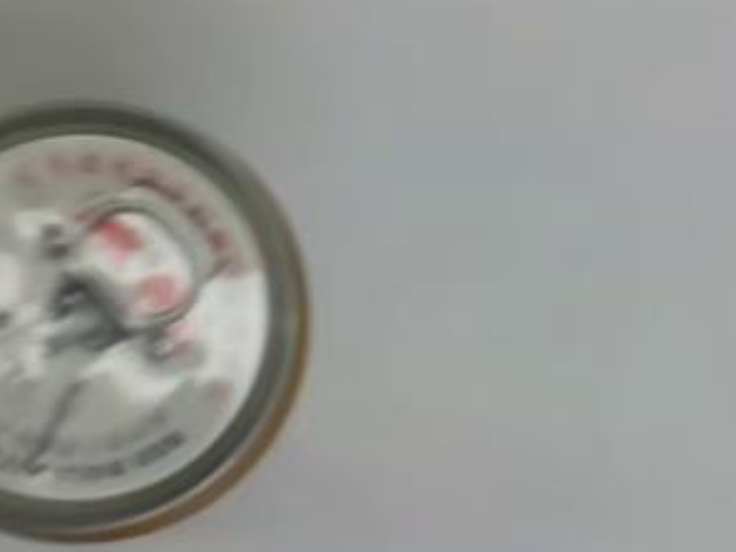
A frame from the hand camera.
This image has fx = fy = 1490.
The range from the camera to the spot at (142, 31) is 0.338 metres.
Straight-line distance, the spot at (560, 33) to the spot at (523, 145): 0.027 metres.
From the viewpoint of this photo, the spot at (406, 3) is 0.339 metres away.
